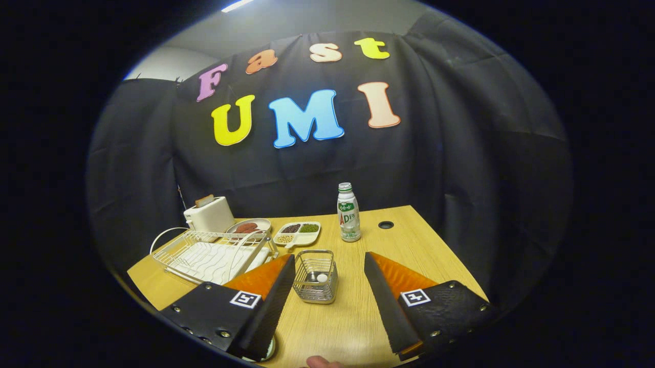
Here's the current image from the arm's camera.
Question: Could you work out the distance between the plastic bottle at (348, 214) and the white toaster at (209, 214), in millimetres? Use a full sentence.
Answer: Measured in 3D, the distance from the plastic bottle at (348, 214) to the white toaster at (209, 214) is 532 mm.

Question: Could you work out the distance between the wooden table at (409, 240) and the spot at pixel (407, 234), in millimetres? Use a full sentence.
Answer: Measured in 3D, the distance from the wooden table at (409, 240) to the spot at pixel (407, 234) is 32 mm.

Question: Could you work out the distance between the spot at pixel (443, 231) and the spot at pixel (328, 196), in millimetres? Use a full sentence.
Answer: Measured in 3D, the distance from the spot at pixel (443, 231) to the spot at pixel (328, 196) is 623 mm.

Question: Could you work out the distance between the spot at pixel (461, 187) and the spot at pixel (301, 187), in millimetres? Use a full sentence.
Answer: Measured in 3D, the distance from the spot at pixel (461, 187) to the spot at pixel (301, 187) is 749 mm.

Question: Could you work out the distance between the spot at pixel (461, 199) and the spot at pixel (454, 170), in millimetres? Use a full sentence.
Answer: Measured in 3D, the distance from the spot at pixel (461, 199) to the spot at pixel (454, 170) is 154 mm.

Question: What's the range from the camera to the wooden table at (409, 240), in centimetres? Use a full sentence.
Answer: Seen from the camera, the wooden table at (409, 240) lies at a depth of 41.6 cm.

